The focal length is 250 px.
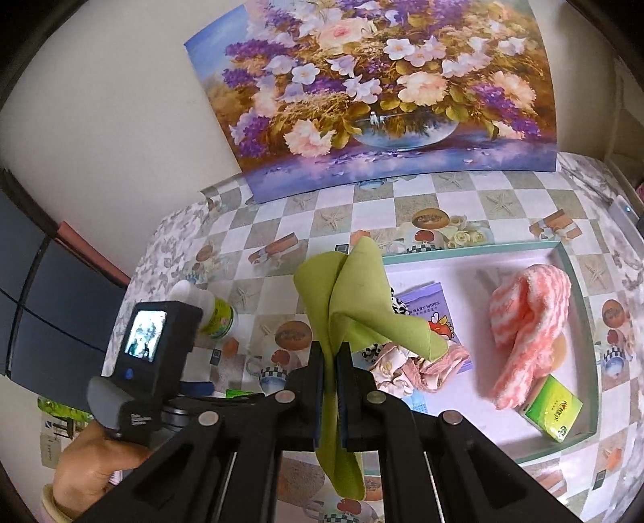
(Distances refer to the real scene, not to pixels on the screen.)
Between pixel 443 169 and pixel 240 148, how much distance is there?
1.192ft

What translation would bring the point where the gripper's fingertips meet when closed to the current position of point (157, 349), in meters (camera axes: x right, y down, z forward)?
(-0.122, 0.011, 0.014)

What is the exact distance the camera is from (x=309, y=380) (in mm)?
89

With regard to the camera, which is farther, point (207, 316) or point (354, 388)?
point (207, 316)

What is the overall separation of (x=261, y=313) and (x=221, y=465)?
298 millimetres

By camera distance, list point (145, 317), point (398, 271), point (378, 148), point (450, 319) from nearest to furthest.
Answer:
point (145, 317) < point (450, 319) < point (398, 271) < point (378, 148)

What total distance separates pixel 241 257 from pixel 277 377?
229mm

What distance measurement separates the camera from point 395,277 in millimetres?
291

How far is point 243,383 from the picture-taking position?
0.301 metres

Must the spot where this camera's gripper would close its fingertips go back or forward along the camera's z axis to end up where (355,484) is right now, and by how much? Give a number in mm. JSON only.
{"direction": "back", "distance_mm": 31}

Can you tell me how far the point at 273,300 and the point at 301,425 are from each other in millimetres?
289

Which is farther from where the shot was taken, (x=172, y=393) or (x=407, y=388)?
(x=407, y=388)

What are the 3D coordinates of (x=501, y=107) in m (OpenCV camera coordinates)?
(0.268, -0.270, 0.233)

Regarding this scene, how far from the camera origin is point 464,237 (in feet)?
0.929

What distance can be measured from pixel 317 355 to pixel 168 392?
12.2 centimetres

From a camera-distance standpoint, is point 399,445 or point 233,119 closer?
point 399,445

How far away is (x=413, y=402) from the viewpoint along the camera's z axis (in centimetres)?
21.7

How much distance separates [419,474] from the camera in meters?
0.043

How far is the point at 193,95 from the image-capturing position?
14.30 inches

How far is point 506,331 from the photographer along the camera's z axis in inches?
7.27

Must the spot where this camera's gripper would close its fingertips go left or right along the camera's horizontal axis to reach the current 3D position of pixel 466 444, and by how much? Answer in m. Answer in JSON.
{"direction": "right", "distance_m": 0.039}

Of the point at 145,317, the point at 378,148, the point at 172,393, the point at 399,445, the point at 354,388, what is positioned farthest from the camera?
the point at 378,148

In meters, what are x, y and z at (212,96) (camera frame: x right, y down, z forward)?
(-0.207, -0.339, 0.317)

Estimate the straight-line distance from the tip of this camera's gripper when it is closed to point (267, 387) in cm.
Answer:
19.9

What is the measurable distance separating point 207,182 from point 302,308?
0.491 meters

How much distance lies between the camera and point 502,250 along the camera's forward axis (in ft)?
0.773

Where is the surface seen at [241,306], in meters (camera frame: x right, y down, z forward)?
(-0.130, 0.036, 0.365)
